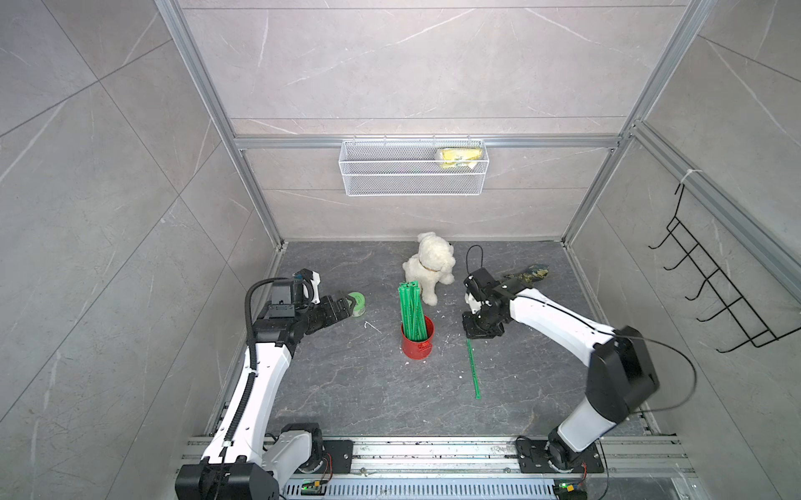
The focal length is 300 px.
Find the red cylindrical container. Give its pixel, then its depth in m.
(416, 350), 0.853 m
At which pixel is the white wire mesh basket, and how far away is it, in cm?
(454, 167), 90.9 cm
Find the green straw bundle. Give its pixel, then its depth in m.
(415, 326), 0.863 m
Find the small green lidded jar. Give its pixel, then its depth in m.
(359, 305), 0.991 m
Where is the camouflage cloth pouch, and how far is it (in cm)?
(535, 273), 107.3 cm
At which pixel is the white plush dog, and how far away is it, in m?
(433, 265), 0.945 m
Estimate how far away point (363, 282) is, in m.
1.10
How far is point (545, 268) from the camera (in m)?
1.09
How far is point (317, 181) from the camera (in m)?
1.07
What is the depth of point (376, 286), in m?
1.09
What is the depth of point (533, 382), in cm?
86.5
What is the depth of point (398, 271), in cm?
113.5
